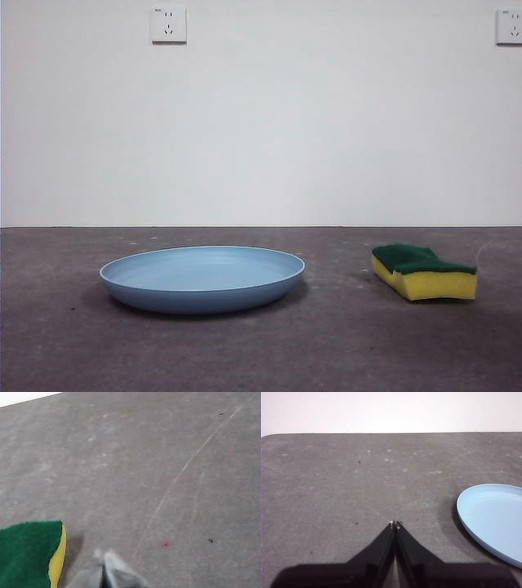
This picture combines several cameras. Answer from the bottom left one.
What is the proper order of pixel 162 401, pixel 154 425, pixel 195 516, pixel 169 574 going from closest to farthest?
pixel 169 574 < pixel 195 516 < pixel 154 425 < pixel 162 401

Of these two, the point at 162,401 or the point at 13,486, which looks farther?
the point at 162,401

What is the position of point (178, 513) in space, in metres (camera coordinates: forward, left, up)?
(0.337, -0.046, -0.023)

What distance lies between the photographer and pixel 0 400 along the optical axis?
0.773 metres

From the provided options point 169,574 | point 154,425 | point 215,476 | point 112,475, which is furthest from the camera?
point 154,425

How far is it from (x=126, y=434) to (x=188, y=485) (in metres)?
0.172

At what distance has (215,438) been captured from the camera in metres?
0.440

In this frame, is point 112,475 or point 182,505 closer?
point 182,505

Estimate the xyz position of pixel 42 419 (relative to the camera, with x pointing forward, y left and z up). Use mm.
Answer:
(650, 164, 133)

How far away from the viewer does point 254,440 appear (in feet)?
1.357

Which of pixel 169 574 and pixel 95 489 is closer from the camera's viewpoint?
pixel 169 574

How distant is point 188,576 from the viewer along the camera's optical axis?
275 mm

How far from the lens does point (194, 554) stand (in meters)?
0.291

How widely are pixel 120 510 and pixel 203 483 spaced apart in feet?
0.294

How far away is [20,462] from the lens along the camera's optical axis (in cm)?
51.2

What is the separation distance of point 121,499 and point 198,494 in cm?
8.1

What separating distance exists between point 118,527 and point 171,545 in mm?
59

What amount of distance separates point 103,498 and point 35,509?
8.2 cm

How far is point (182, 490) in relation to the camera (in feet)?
1.204

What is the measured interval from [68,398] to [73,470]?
12.13 inches

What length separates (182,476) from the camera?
387mm

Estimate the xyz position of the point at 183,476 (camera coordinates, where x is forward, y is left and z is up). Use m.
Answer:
(0.387, -0.057, 0.014)

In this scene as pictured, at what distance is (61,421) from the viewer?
0.614 meters
